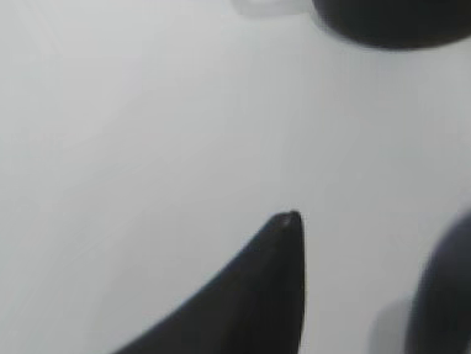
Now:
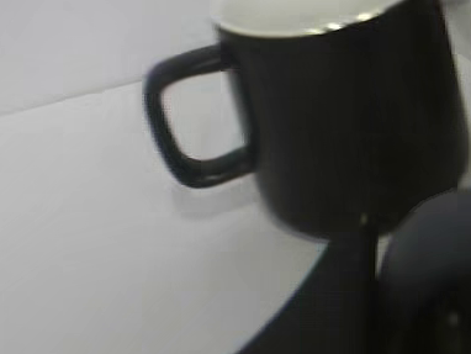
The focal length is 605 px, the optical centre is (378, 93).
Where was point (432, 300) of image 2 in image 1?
on the gripper
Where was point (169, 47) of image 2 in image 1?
out of view
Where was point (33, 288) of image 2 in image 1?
[111, 52]
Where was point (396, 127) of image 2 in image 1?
out of view
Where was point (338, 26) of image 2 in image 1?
out of view
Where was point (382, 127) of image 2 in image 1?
out of view
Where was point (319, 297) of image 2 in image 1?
on the gripper
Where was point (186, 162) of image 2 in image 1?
out of view
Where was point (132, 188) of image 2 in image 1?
out of view
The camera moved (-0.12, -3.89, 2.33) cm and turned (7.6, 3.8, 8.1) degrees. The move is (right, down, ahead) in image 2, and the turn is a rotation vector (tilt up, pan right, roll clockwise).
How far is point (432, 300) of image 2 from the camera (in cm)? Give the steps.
Same point in image 1: it moves with the camera, so can't triangulate
Depth ≈ 8.5 cm
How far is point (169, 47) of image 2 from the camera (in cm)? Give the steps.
Same point in image 1: out of view, so can't triangulate
Depth ≈ 36.8 cm
